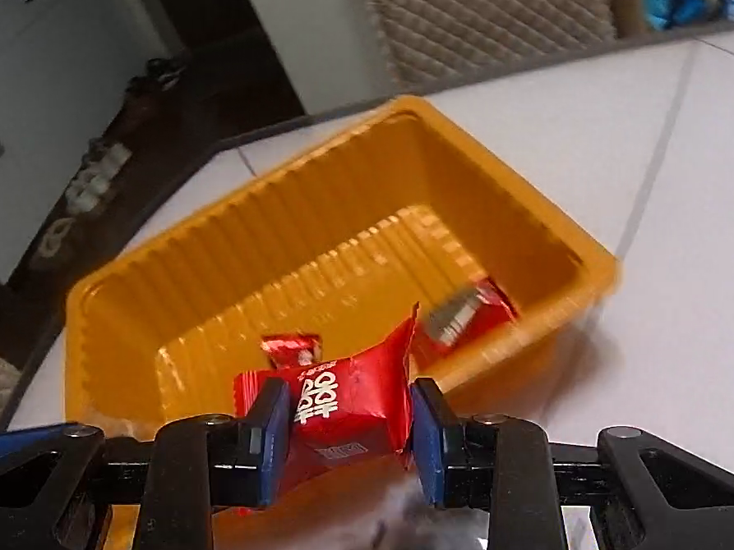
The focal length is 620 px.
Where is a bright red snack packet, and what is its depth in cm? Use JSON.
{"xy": [348, 405], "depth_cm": 13.6}
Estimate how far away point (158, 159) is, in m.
2.384
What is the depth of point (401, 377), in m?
0.145
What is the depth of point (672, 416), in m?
0.253
